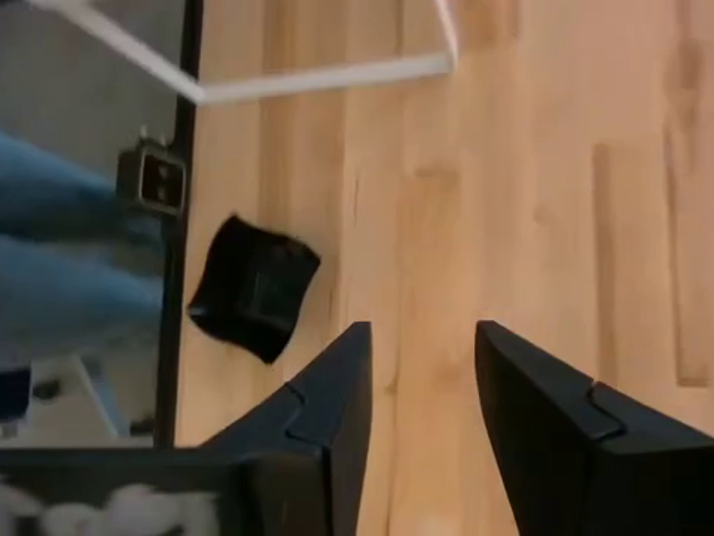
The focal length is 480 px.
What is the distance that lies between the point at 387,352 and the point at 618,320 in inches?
6.05

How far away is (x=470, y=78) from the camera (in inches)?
13.62

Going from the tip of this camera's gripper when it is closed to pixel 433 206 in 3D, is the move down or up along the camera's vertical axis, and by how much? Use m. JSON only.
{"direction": "up", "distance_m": 0.062}

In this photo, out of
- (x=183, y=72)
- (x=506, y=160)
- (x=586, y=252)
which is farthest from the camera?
(x=183, y=72)

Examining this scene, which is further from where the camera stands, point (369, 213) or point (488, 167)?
point (369, 213)

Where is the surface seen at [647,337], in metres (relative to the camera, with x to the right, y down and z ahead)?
(0.180, 0.043, 0.286)

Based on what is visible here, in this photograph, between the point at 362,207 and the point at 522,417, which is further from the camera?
the point at 362,207

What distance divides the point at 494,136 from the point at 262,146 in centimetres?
18.8

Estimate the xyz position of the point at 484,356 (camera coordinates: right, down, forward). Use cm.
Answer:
(2.6, 1.8, 9.7)

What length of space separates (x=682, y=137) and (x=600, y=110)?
0.174 feet

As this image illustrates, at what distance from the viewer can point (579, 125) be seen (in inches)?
12.39

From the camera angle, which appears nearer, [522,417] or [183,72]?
[522,417]

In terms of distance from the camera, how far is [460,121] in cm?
34.5

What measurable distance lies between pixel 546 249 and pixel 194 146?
30.5 cm

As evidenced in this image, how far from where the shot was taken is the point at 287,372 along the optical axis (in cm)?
37.2

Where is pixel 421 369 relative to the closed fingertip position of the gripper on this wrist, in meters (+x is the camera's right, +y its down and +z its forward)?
(0.028, 0.053, 0.227)

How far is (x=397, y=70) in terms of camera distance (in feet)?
1.200

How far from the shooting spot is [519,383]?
0.079m

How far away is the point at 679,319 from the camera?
0.922ft

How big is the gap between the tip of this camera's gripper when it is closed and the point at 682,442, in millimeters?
56

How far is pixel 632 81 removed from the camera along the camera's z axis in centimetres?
30.5

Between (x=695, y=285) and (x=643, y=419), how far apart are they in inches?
10.82

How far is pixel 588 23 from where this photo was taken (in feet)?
1.049

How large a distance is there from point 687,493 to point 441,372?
0.961ft

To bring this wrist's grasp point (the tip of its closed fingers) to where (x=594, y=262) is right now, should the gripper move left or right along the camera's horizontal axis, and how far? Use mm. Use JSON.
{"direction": "right", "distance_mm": 136}

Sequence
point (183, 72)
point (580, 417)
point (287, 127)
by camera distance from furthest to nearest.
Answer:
1. point (183, 72)
2. point (287, 127)
3. point (580, 417)

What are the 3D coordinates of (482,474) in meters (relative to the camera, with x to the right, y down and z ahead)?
(0.083, 0.135, 0.313)
